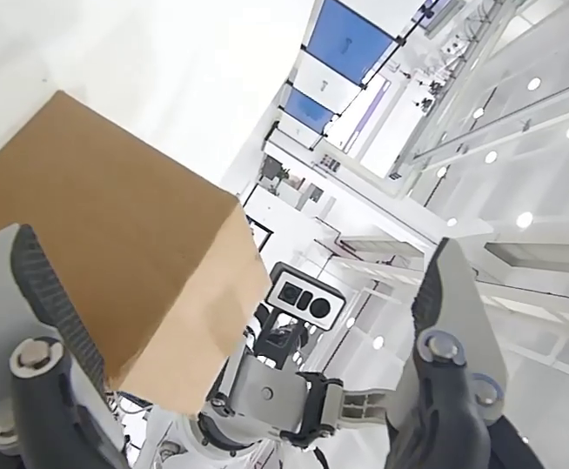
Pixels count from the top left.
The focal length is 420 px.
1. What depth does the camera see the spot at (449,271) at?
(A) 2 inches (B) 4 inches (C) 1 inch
B
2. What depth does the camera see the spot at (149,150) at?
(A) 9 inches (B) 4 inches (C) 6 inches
C
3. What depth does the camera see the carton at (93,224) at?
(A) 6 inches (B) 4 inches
A
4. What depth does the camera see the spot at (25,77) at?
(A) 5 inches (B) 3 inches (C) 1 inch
A
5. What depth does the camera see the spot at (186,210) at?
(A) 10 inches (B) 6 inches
B
